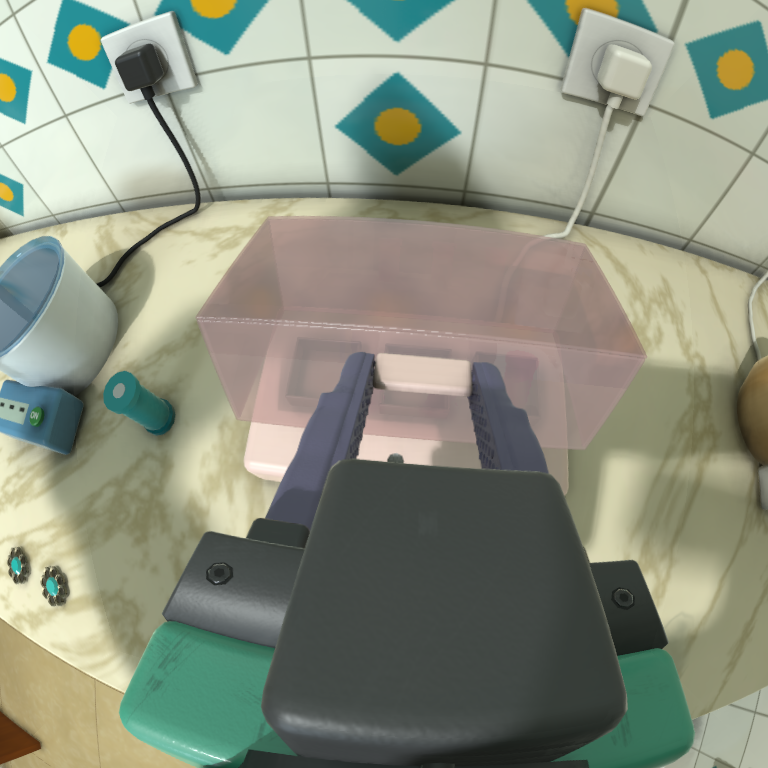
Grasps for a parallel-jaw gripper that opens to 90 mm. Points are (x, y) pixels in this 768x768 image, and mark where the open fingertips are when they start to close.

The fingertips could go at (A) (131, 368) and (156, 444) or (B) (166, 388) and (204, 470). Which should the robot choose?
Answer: A

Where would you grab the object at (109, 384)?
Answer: [[124, 434], [157, 376]]

